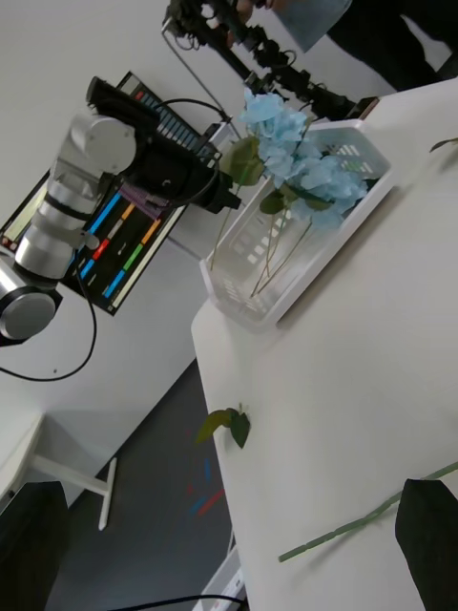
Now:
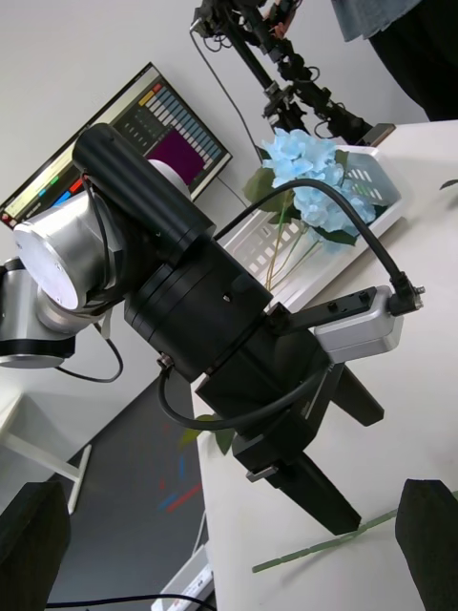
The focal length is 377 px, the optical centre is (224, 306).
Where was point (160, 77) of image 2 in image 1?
[141, 85]
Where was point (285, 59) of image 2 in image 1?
[260, 46]
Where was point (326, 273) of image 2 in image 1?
[324, 253]
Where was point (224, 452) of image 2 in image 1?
[241, 446]
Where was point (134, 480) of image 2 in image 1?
[161, 488]
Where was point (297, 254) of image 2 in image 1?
[293, 238]
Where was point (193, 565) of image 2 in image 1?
[228, 566]
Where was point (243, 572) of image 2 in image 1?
[270, 563]
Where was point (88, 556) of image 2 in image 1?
[125, 567]
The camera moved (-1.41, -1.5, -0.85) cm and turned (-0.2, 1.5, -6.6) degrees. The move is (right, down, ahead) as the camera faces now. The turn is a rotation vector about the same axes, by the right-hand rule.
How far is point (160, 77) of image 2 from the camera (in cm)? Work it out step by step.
Match in image 1: (141, 85)
Lens distortion: small
Without the rotation = (141, 85) rotated by (0.2, -1.5, 6.6) degrees = (157, 73)
Parallax in y = 73 − 77 = -4 px, too small to triangulate
Estimated depth ≈ 195.5 cm
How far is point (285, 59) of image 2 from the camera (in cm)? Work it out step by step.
Match in image 1: (260, 46)
Lens distortion: small
Without the rotation = (260, 46) rotated by (0.2, -1.5, 6.6) degrees = (280, 50)
Parallax in y = 50 − 59 = -9 px, too small to triangulate
Estimated depth ≈ 91.9 cm
